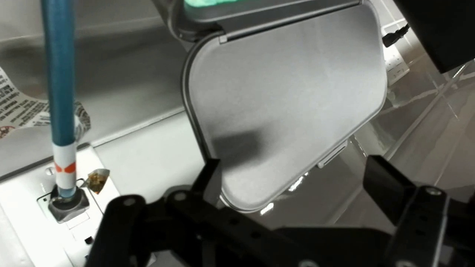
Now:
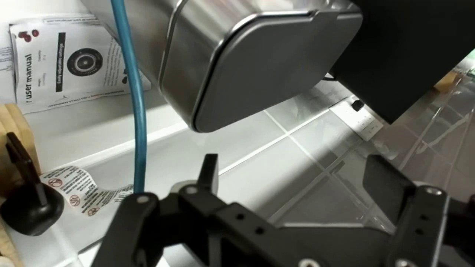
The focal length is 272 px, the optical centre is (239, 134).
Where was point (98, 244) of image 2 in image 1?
[24, 173]
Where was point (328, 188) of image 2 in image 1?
hidden
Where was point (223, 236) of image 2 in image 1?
on the gripper
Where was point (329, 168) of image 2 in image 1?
hidden
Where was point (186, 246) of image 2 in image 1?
on the gripper
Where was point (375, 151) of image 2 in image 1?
[394, 99]
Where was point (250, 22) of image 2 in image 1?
out of view
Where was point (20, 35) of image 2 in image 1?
out of view
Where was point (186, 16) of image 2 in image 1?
out of view
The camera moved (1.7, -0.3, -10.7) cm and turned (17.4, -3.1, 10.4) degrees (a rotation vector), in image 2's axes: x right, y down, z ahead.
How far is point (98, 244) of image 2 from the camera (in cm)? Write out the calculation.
In image 1: (24, 173)
Lens distortion: small
Without the rotation = (24, 173) rotated by (-17.4, 3.1, -10.4) degrees = (42, 302)
Disparity in y = 302 - 244 = 58 px
Pixels from centre = 302 - 134 = 168 px
Depth = (focal length * move down - pixels from centre * move ahead) / disparity = (272 * (-0.3) - 168 * (-10.7)) / 58 = (-81.6 - (-1797.6)) / 58 = 1716 / 58 = 29.6 cm
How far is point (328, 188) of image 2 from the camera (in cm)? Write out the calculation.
In image 1: hidden, so can't triangulate
Estimated depth ≈ 50.3 cm
